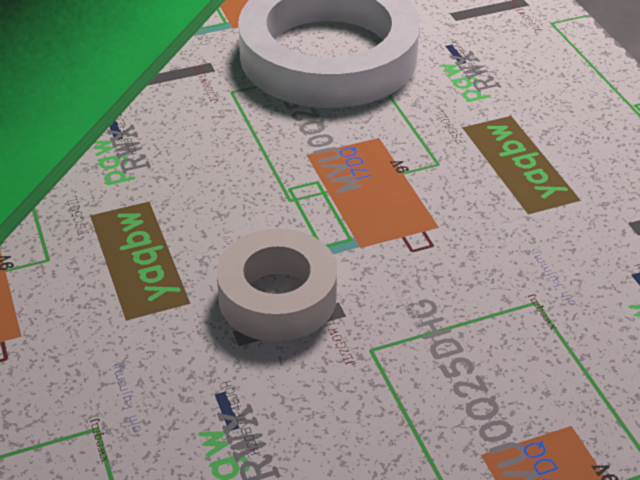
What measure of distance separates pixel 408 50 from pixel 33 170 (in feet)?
0.741

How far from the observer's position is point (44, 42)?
0.683 meters

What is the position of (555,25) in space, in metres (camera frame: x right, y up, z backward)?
(0.151, 0.138, -0.720)

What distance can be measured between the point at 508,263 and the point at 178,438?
0.189m

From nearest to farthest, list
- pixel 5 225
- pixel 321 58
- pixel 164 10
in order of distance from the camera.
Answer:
pixel 5 225
pixel 321 58
pixel 164 10

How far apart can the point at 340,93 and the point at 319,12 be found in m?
0.093

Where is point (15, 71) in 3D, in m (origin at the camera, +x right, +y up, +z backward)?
(-0.179, 0.099, -0.661)

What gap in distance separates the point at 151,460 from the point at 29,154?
0.685ft

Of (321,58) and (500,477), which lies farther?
(321,58)

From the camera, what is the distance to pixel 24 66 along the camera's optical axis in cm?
66.4

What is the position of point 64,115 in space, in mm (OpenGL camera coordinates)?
(-143, 70, -630)

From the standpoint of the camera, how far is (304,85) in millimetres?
646

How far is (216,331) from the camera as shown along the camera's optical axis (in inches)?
20.79

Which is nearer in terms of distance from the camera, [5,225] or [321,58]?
[5,225]

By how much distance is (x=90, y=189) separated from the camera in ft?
1.973

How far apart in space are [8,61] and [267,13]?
0.517 feet

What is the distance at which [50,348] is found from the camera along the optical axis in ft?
1.706

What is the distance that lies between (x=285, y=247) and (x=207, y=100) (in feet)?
0.503

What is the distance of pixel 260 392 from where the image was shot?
502 mm

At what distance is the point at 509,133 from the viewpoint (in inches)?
25.14

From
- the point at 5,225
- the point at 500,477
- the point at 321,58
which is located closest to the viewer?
the point at 500,477

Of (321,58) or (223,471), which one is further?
(321,58)

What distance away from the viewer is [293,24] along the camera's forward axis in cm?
71.6
